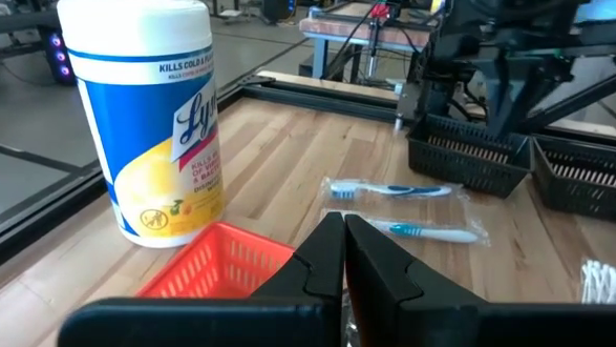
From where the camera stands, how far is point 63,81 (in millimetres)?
3179

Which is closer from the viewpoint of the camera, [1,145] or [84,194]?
[84,194]

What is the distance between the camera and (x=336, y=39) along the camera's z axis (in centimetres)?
157.2

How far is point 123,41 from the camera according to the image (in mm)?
225

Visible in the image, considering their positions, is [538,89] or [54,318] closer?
[54,318]

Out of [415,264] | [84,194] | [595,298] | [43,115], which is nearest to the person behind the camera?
[415,264]

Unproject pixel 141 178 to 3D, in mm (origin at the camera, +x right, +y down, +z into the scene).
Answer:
(-138, 4, 282)

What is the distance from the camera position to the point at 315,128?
57.4cm

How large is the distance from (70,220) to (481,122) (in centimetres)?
61.9

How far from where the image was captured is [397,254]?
75mm

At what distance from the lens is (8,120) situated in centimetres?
251.0

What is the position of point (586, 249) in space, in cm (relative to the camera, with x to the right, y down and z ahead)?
(30.0, 8.2, 35.9)

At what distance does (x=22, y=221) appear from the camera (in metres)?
0.325

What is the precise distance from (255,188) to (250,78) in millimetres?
374

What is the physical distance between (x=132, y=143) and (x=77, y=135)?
2596 millimetres

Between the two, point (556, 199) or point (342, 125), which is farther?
point (342, 125)

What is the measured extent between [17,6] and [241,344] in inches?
185.90

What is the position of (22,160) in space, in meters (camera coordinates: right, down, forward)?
(-1.742, -0.080, 2.074)

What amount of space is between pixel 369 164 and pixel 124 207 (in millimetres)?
314

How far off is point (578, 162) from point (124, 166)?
0.581 m

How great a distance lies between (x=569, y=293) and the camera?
308 millimetres

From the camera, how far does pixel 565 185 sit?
39.6 centimetres

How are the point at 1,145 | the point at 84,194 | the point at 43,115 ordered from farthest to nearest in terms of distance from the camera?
the point at 43,115, the point at 1,145, the point at 84,194
